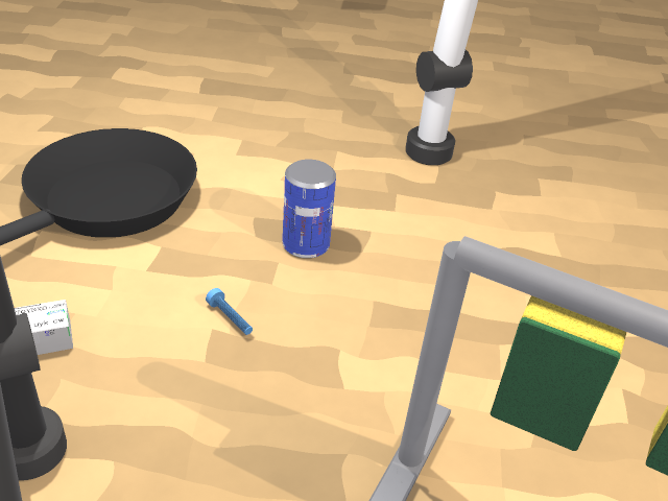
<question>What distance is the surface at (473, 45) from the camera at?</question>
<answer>159.4 cm</answer>
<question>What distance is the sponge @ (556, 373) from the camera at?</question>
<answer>54.0 cm</answer>
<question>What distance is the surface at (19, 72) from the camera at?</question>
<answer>133.7 cm</answer>
